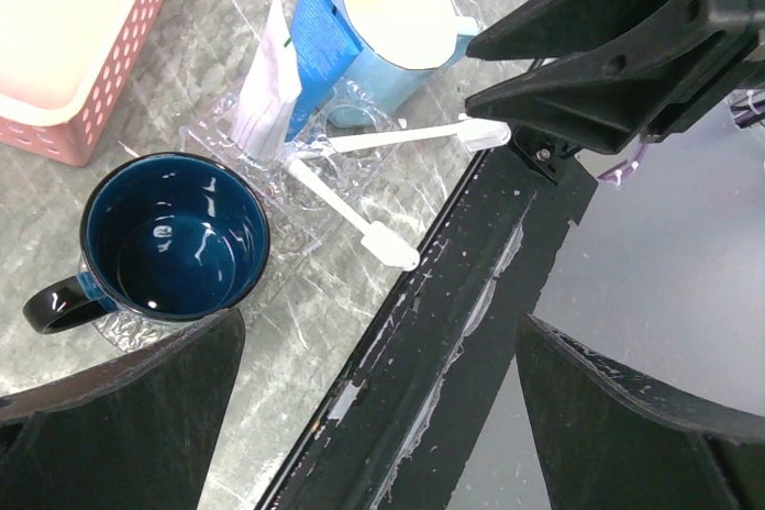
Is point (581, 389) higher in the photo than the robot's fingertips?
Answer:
no
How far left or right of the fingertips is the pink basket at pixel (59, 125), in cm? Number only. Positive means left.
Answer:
+16.5
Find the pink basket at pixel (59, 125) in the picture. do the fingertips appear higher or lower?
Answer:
lower
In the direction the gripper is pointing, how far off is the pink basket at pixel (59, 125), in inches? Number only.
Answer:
4.8
